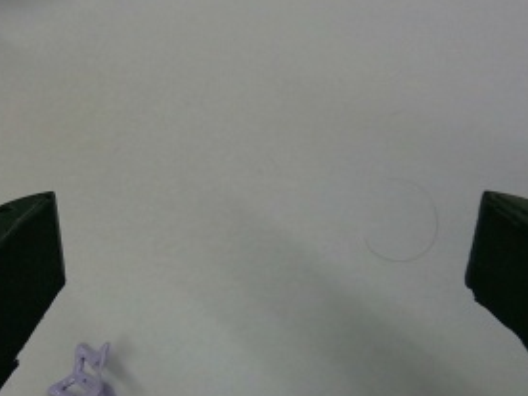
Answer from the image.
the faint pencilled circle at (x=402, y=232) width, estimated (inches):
1.0
